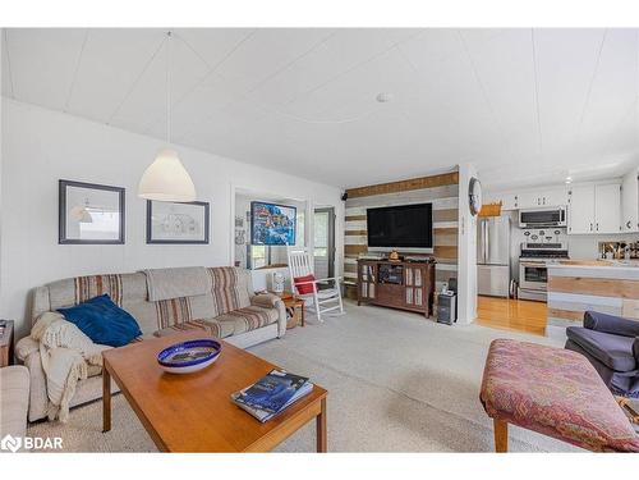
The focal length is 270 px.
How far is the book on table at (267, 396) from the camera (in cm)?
115.0
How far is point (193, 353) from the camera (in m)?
1.476
